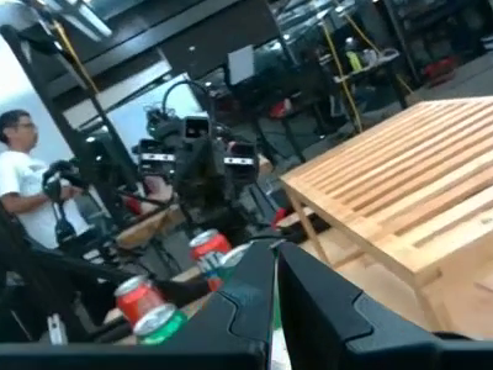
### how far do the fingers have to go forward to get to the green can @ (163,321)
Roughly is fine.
30 centimeters

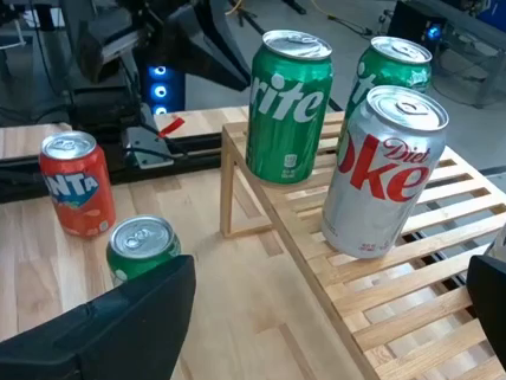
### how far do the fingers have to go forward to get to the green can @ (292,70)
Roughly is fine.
20 centimeters

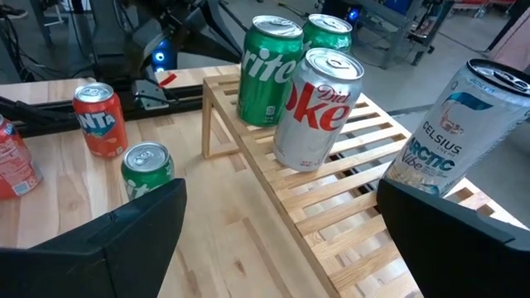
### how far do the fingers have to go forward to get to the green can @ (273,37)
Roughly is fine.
20 centimeters

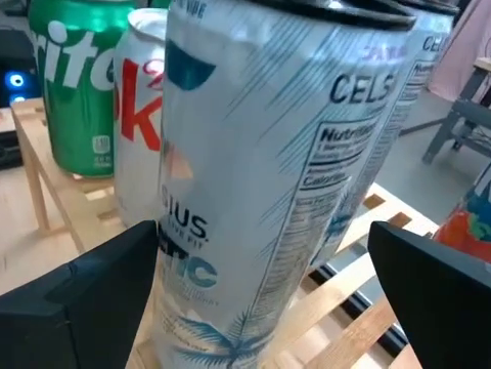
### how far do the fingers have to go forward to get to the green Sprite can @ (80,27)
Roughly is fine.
10 centimeters

